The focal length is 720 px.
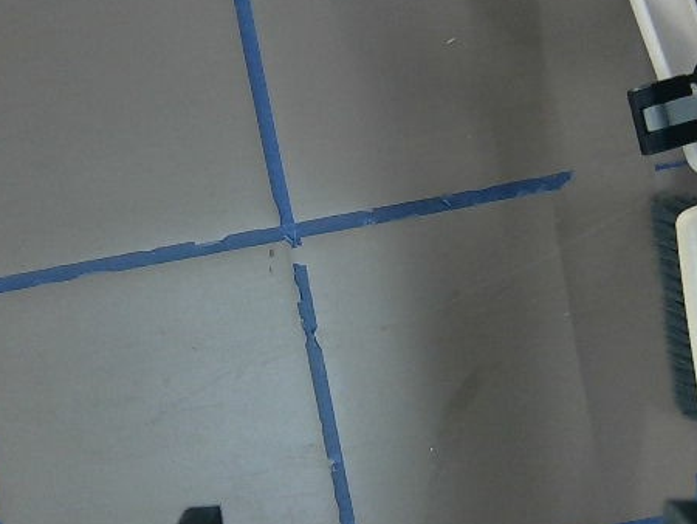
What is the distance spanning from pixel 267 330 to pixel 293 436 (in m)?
0.074

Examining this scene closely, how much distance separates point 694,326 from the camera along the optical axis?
0.407 metres

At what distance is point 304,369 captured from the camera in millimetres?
478

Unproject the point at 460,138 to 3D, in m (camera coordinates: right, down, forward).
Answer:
(0.071, -0.078, 0.454)

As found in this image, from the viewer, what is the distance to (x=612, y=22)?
1.442ft

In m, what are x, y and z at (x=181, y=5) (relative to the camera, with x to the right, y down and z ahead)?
(-0.104, -0.161, 0.457)

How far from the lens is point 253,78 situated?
45.9 centimetres

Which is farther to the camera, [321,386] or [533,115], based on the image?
[321,386]

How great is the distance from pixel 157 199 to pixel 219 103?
0.074 meters

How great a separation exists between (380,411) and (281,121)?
0.200 metres

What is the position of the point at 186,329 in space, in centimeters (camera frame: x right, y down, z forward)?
(-10.7, 4.5, 48.0)

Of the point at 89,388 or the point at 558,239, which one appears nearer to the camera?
the point at 558,239

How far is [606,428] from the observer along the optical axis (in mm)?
469

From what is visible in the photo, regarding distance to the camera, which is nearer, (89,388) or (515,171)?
(515,171)

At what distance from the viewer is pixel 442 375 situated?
0.472m

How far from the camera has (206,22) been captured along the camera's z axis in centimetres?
45.7

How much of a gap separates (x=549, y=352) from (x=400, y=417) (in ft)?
0.352

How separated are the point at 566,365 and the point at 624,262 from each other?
0.251 ft

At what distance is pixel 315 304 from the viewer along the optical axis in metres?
0.472

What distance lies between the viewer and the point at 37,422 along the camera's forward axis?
49.4 cm

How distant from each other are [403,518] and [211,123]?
0.291 m
